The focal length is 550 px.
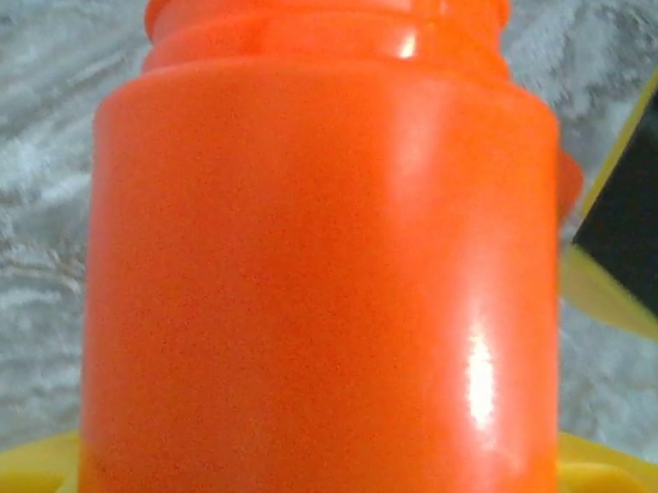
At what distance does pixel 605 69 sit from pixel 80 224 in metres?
0.353

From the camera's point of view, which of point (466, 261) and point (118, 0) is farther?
point (118, 0)

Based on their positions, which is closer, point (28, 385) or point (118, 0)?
point (28, 385)

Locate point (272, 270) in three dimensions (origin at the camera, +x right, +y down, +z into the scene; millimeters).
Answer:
(-5, 2, 49)

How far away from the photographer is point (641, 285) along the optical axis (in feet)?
0.454

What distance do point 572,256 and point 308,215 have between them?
11.7 centimetres

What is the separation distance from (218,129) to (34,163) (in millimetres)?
333

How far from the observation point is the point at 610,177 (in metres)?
0.130

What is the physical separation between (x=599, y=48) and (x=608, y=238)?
31.7 cm

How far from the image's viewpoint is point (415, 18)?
5.6 cm

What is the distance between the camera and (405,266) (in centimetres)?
5.0

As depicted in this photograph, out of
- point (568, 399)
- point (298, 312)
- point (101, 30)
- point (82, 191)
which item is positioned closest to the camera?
point (298, 312)

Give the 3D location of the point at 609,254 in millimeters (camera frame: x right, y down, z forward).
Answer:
(69, 2, 139)

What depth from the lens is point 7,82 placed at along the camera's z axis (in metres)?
0.380

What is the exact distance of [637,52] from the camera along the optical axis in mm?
391

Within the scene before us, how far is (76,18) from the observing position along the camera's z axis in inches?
16.85

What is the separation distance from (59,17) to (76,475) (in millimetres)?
462

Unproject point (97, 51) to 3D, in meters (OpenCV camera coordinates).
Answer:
(-0.174, -0.147, 0.401)

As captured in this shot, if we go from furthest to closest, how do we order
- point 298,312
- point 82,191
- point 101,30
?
point 101,30, point 82,191, point 298,312

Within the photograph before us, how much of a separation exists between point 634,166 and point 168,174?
112 mm

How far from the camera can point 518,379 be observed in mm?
56

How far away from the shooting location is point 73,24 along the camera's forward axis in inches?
16.63

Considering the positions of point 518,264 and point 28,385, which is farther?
point 28,385
